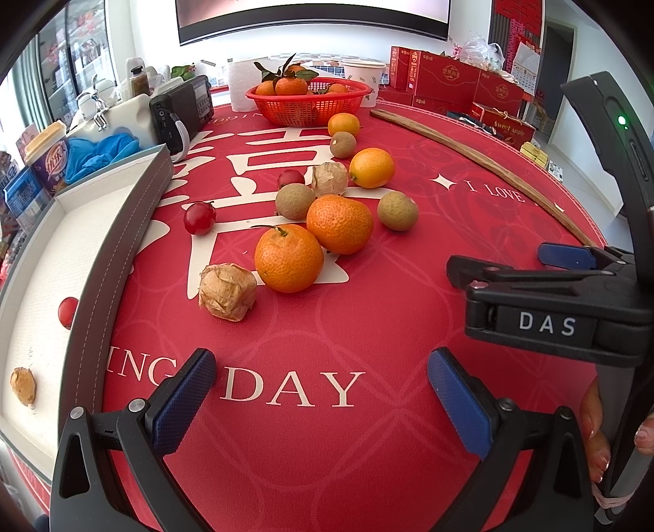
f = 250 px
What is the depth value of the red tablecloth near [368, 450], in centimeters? 8.9 centimeters from the camera.
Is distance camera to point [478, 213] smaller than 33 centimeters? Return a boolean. True
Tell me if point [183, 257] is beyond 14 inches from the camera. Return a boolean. False
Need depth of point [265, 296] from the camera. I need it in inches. Roughly 5.3 inches.
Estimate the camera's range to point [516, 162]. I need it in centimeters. The camera is 26.8 centimeters from point [516, 162].
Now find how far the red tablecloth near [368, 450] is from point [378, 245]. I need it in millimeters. Around 118 millimeters.
